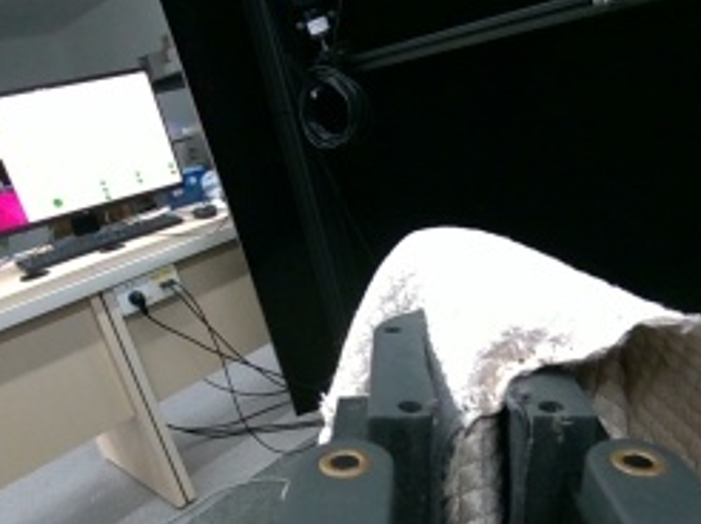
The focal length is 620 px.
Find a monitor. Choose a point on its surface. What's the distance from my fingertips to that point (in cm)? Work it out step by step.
Where the fingertips would meet: pixel (459, 363), depth ≈ 11.4 cm
Monitor: pixel (49, 152), depth ≈ 172.4 cm
Ahead = object depth - fingertip depth = 172.4 - 11.4 = 161.0 cm
Right of the fingertips ≈ -101.0 cm
Down from the fingertips ≈ -48.5 cm
Straight-line distance = √(ahead² + right² + down²) = √(161.0² + (-101.0)² + (-48.5)²) = 196.1 cm
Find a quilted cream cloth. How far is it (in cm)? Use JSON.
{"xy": [682, 400], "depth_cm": 12.4}
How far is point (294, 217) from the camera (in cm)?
151.3
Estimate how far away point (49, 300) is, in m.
1.432
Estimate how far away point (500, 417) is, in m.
0.087
